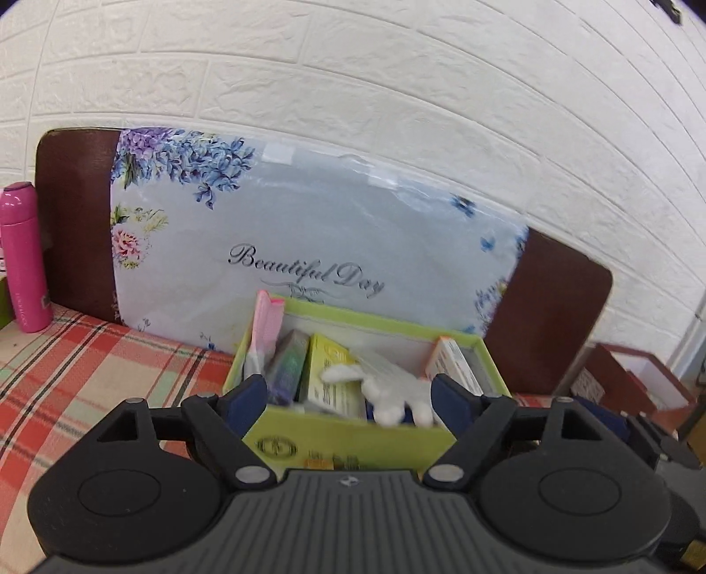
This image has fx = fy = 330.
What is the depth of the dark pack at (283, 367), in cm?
30.0
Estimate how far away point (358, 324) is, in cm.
38.3
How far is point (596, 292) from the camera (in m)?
0.395
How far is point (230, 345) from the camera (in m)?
0.399
